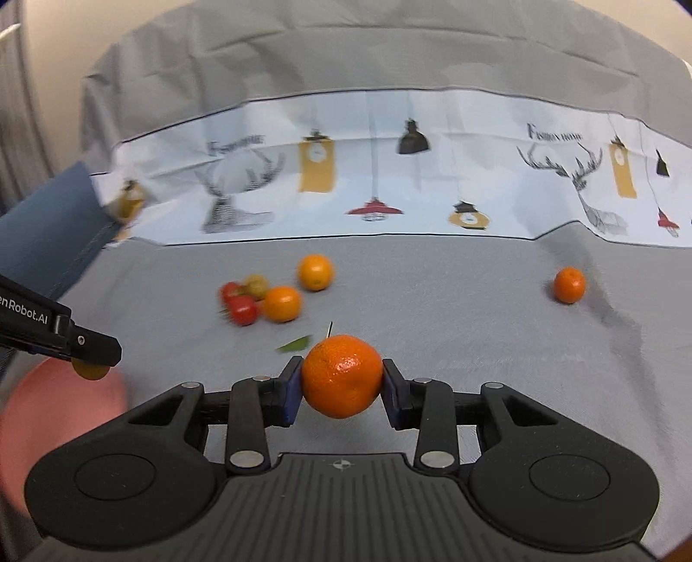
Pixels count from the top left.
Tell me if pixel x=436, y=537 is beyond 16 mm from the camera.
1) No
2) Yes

2

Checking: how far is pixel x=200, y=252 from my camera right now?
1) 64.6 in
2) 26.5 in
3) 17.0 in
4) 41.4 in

3

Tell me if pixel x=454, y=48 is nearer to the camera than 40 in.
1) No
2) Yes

2

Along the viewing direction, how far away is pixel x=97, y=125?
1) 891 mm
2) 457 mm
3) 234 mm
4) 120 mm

2

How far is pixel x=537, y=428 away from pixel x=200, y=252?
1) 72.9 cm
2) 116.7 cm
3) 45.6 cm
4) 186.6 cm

3

